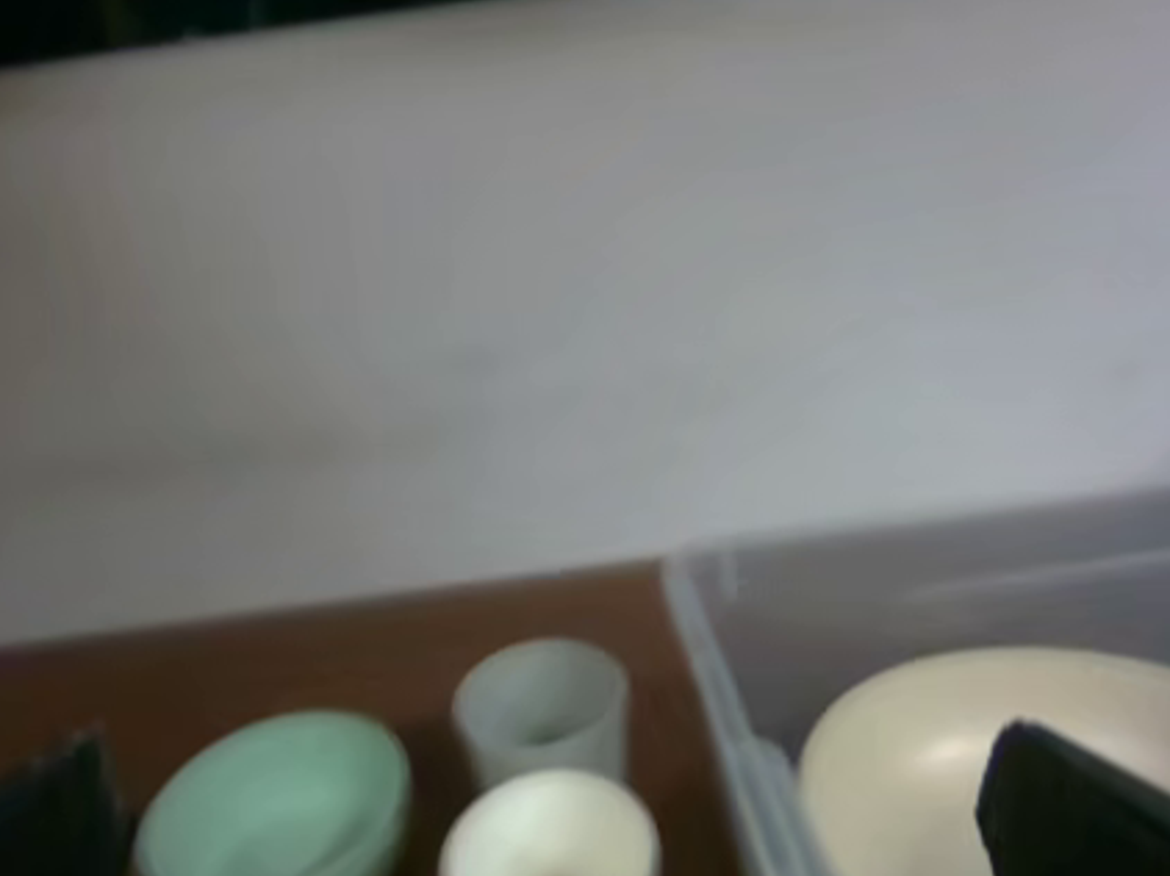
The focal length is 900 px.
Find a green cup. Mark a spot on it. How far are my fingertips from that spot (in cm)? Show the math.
Where the fingertips would meet: pixel (554, 778), depth ≈ 9.5 cm
Green cup: pixel (273, 827), depth ≈ 46.0 cm
Ahead = object depth - fingertip depth = 46.0 - 9.5 = 36.5 cm
Right of the fingertips ≈ -14.8 cm
Down from the fingertips ≈ 15.5 cm
Straight-line distance = √(ahead² + right² + down²) = √(36.5² + (-14.8)² + 15.5²) = 42.3 cm
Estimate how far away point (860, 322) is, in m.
0.613
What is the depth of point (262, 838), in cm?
45.5
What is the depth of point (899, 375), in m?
0.628
